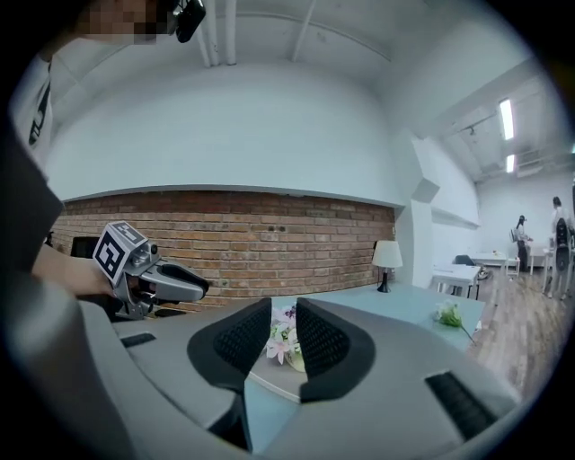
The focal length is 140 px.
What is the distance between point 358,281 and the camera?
0.925 meters

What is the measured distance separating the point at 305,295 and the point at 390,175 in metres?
1.139

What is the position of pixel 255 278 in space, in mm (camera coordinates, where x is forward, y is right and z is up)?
(784, -191, -305)

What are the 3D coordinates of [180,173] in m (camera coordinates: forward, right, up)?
(0.612, -0.599, 0.309)

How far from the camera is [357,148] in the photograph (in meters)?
0.858

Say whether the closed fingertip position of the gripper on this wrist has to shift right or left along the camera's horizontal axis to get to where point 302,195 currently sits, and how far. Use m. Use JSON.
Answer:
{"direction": "right", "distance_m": 0.109}

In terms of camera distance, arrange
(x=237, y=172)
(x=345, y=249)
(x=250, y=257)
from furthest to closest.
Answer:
(x=345, y=249)
(x=250, y=257)
(x=237, y=172)

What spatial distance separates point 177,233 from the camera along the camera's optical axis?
0.705 m

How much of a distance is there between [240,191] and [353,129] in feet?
3.251

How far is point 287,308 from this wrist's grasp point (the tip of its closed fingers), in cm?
29.2

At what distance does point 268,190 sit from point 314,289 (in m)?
0.699

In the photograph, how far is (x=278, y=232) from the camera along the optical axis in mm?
836

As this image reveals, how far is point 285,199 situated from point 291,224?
0.531 feet

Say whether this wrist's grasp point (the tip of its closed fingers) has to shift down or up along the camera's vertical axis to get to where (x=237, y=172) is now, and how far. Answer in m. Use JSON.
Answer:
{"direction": "up", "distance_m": 0.357}

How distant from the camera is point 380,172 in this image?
35.05 inches

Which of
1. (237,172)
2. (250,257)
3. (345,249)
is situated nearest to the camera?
(237,172)

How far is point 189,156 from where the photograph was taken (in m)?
0.626

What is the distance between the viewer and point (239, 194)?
0.801m

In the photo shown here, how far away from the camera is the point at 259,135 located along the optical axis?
0.715 meters

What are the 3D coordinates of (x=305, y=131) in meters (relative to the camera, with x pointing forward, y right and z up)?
(0.778, 0.119, 0.643)

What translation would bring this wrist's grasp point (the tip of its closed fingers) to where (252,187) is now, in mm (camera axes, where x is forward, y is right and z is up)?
(601, -179, 280)

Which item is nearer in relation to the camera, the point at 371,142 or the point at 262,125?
the point at 262,125

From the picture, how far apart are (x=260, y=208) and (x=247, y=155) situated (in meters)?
0.322

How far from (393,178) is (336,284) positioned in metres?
0.982

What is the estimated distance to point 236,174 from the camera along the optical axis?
67.8cm

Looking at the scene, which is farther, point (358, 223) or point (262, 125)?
point (358, 223)
